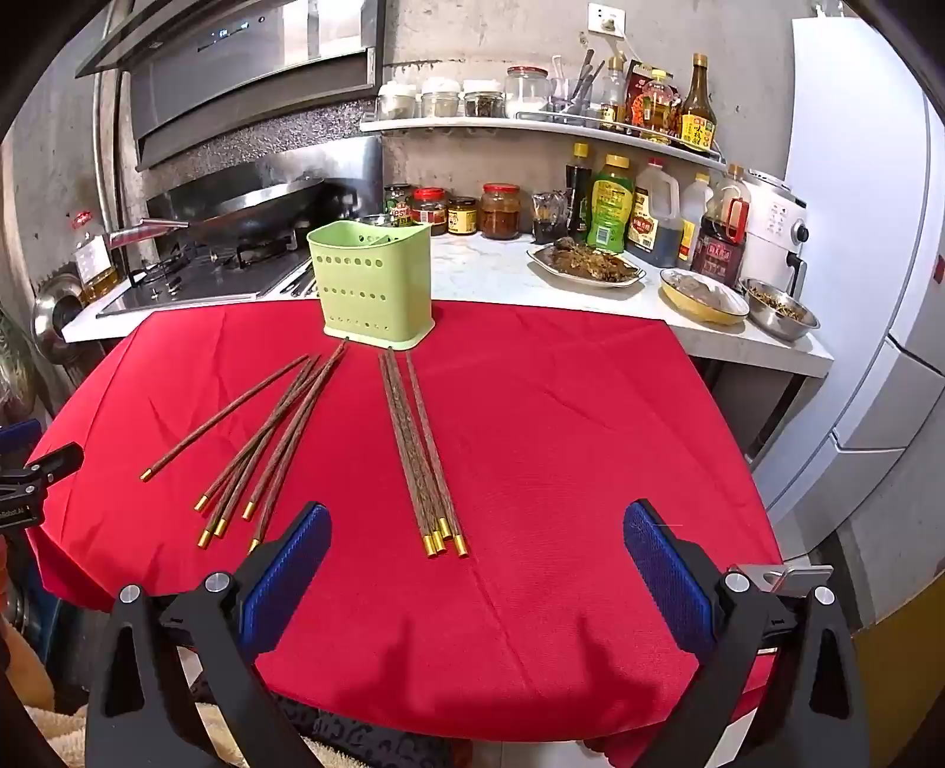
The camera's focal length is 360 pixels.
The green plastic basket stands 13.1 cm high.
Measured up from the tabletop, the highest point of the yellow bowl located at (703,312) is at 3.9 cm.
